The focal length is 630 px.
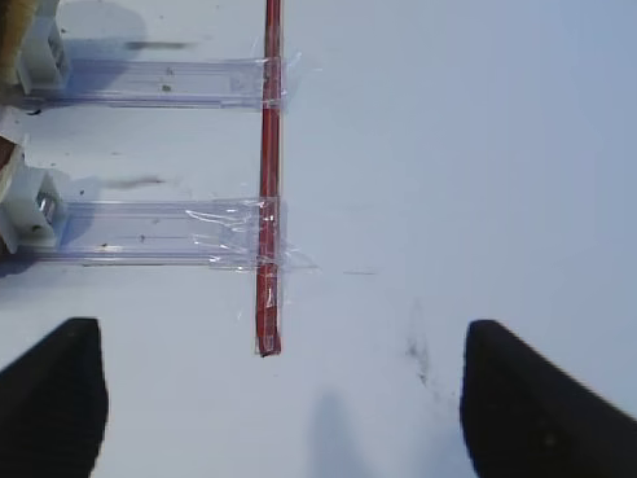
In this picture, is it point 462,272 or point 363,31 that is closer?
point 462,272

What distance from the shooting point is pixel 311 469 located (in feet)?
0.897

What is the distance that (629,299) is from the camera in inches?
12.76

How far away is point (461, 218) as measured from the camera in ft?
1.126

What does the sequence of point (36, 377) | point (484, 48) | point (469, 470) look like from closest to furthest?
1. point (36, 377)
2. point (469, 470)
3. point (484, 48)

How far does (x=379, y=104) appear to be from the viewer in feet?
1.259

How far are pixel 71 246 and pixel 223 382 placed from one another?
0.353 ft

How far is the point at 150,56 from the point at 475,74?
0.208 metres

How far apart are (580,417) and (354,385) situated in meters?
0.211

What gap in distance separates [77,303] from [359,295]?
0.138m

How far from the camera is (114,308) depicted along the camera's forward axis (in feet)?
0.998

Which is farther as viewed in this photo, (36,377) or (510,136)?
(510,136)

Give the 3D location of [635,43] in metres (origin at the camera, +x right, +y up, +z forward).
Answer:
(0.208, 0.129, 0.423)

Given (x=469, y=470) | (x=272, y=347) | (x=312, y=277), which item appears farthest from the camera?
(x=312, y=277)

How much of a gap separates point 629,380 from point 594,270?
5.6cm

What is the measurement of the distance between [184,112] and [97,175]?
6.5 cm

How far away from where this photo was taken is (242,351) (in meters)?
0.298

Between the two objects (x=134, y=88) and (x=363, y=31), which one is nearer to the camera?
(x=134, y=88)

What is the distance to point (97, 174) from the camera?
1.130 ft

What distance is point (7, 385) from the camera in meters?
0.090

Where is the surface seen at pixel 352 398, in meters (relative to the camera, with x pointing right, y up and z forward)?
(0.015, -0.071, 0.290)

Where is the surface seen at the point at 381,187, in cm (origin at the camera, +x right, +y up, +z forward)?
(3.5, 2.9, 35.1)

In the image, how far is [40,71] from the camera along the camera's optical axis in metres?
0.355
